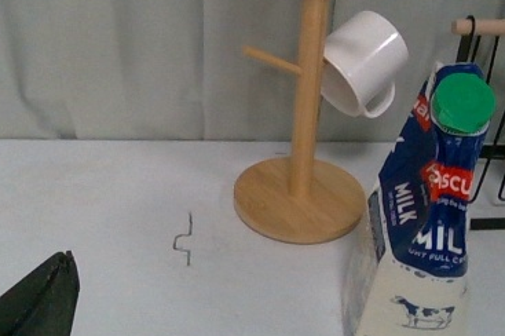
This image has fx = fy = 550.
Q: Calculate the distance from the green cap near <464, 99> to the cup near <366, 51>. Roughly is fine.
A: 0.19 meters
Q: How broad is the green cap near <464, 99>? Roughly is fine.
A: 0.03 meters
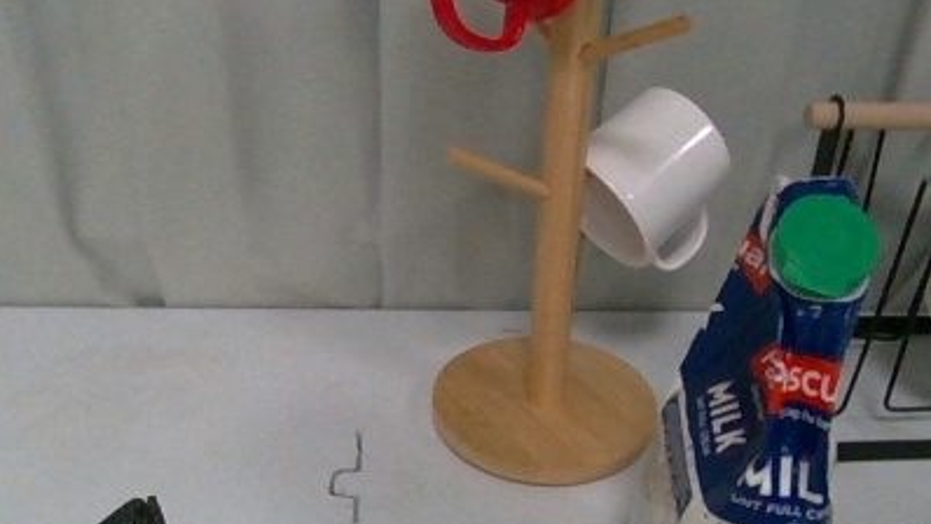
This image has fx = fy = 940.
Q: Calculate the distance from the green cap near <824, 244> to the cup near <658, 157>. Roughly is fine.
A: 0.19 meters
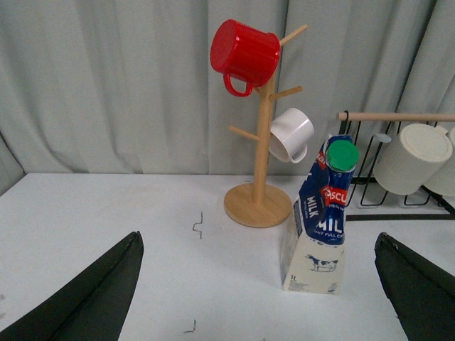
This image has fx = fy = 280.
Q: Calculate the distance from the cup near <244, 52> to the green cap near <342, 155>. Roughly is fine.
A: 0.17 meters
